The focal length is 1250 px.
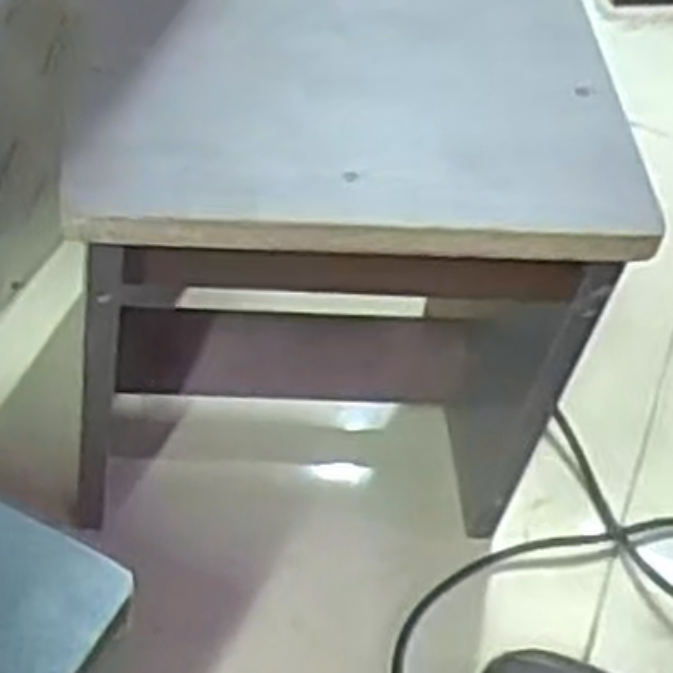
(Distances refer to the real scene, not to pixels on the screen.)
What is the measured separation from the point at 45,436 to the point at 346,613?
0.231m

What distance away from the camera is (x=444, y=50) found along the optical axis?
71.6 centimetres

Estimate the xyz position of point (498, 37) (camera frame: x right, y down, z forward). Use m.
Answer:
(0.090, -0.169, 0.729)

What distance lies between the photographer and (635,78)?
1236mm

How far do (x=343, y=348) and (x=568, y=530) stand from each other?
202mm

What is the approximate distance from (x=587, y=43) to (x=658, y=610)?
370 mm

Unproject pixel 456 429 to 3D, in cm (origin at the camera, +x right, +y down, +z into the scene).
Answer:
(8.1, 6.4, 87.2)

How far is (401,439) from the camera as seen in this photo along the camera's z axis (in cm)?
89.2

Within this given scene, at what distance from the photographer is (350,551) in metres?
0.860

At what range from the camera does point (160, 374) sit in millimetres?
841

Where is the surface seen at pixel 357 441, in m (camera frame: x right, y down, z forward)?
(0.014, 0.075, 0.891)

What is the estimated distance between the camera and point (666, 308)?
1.061 meters

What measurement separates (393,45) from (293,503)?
32.5 cm

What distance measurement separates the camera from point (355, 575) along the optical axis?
2.780 feet

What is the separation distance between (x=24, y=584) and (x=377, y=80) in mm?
345

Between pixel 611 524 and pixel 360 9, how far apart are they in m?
0.383

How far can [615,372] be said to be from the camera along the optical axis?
3.307 ft

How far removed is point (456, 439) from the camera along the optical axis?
0.871 m
